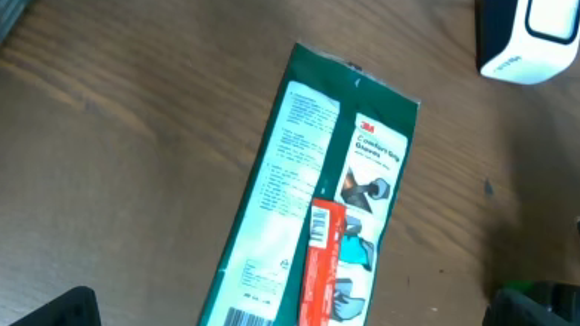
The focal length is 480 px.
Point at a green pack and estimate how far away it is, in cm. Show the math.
Pixel: (341, 122)
Edge pixels: (235, 216), (377, 259)
Span in the image = sqrt((377 - 235)^2 + (259 - 216)^2) = 148 px
Actual span: about 13.1 cm
Distance from the camera = focal length * actual span / span in the image = 480 * 13.1 / 148 = 42.5 cm
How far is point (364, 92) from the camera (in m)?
0.456
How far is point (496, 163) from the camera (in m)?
0.506
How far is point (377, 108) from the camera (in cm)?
45.7
